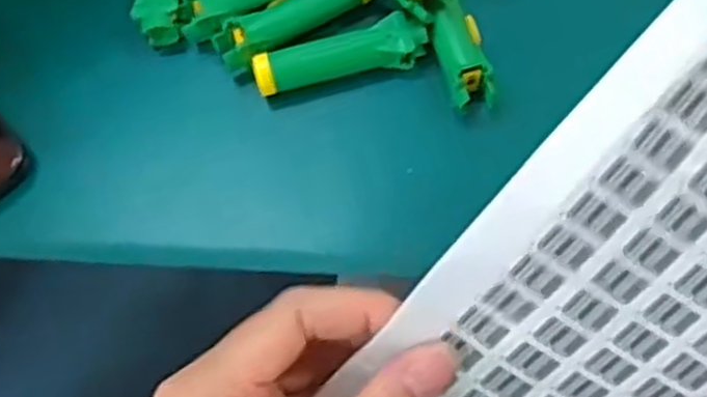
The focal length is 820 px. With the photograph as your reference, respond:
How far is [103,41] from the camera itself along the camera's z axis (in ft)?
1.380

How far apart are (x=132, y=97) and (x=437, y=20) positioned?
15.4 centimetres

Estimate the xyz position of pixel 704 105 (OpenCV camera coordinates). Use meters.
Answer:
(0.092, -0.024, 0.212)

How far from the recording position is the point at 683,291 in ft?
0.777

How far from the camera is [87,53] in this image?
16.46 inches

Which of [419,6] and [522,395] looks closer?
[522,395]

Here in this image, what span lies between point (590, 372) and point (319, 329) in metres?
0.086

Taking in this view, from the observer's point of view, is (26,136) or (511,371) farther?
(26,136)

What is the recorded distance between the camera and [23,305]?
0.974 metres

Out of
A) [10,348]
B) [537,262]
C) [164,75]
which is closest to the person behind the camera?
[537,262]

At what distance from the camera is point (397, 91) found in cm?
39.8

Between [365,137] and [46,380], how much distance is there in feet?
2.283

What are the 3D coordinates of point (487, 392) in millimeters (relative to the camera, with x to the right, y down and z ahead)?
(44, 63, 267)

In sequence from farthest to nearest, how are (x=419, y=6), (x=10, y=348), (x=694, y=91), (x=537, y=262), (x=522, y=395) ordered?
(x=10, y=348)
(x=419, y=6)
(x=522, y=395)
(x=537, y=262)
(x=694, y=91)

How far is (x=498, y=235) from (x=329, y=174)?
0.177m

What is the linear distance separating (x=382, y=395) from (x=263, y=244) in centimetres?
16.3

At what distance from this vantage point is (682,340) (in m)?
0.246

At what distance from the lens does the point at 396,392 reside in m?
0.254

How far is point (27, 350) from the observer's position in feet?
3.184

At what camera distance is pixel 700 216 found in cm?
22.5

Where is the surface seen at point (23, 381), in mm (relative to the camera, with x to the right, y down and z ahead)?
(-379, 211, 960)

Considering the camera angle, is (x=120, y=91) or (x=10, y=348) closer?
(x=120, y=91)

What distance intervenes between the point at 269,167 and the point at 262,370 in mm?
171
